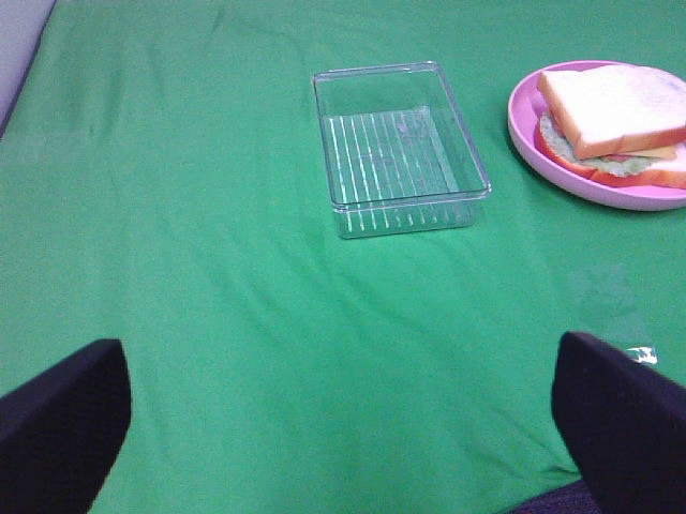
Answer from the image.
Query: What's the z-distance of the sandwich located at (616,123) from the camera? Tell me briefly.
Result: The sandwich located at (616,123) sits 47.7 centimetres from the camera.
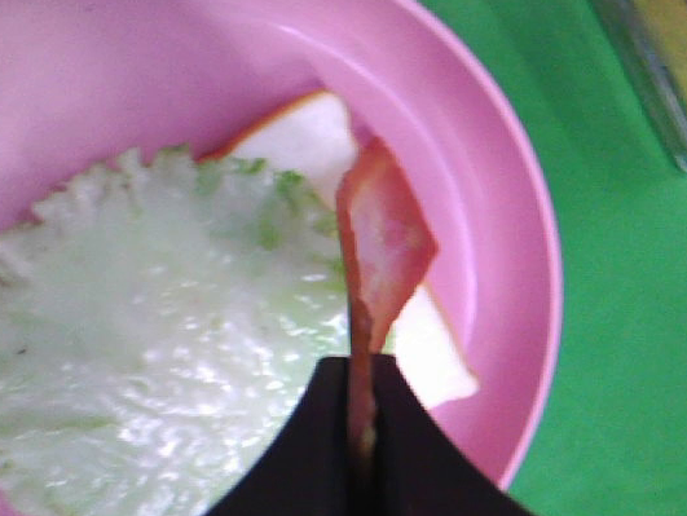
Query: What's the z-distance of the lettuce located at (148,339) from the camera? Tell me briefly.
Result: The lettuce located at (148,339) sits 16.8 centimetres from the camera.
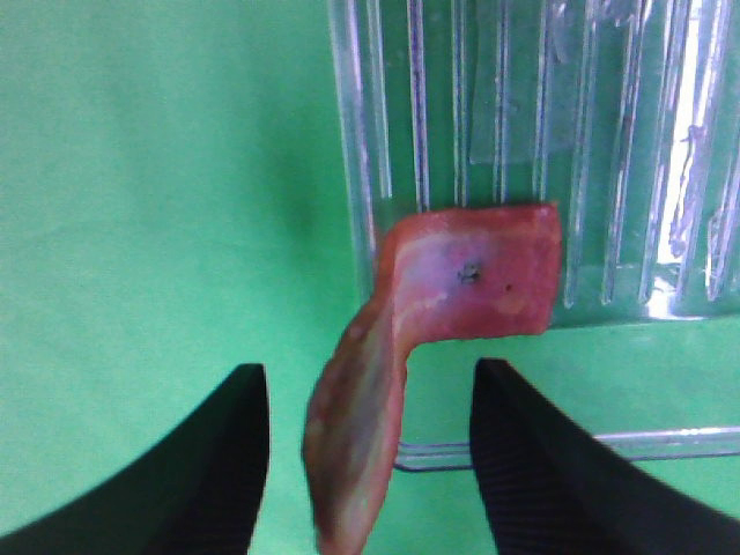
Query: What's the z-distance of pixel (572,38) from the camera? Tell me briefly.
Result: Pixel (572,38) sits 14.6 centimetres from the camera.
